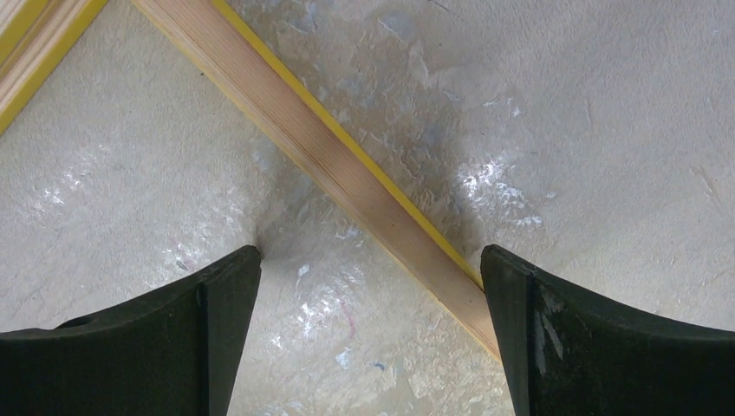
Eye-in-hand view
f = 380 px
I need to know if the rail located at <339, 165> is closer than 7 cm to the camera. Nope
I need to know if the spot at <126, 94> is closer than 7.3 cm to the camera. Nope
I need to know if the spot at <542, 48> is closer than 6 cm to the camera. Nope
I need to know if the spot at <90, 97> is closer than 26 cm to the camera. Yep
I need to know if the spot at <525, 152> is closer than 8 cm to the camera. Nope
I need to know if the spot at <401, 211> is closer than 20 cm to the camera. Yep
